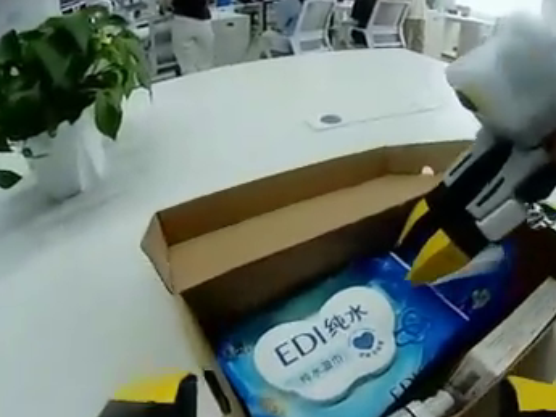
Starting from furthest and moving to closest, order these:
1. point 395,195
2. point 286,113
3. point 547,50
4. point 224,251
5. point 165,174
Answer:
point 286,113
point 165,174
point 395,195
point 224,251
point 547,50

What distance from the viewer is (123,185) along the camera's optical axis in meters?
0.51

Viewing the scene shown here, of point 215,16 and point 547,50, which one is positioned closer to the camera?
point 547,50

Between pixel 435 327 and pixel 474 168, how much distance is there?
12.7cm

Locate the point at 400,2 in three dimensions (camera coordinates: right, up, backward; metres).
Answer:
(1.021, 1.937, -2.574)

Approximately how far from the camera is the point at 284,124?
0.63 metres

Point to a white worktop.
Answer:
[28, 287]

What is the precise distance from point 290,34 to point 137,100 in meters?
2.05

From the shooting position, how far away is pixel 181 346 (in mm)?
278

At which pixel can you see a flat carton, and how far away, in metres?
(514,327), 0.183 metres

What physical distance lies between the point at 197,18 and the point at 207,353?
280.5 centimetres

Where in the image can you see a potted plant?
[52,102]

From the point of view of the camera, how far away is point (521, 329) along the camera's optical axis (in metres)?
0.18

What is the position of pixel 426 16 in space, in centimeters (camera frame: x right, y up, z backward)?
(149.3, 213.5, -301.8)

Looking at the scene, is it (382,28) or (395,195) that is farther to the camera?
(382,28)

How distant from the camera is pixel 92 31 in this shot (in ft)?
1.29

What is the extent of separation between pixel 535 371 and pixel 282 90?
2.480 ft

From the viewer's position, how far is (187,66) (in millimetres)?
2653

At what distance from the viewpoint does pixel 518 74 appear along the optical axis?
0.15 metres

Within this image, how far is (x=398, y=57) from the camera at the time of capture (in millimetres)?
1084
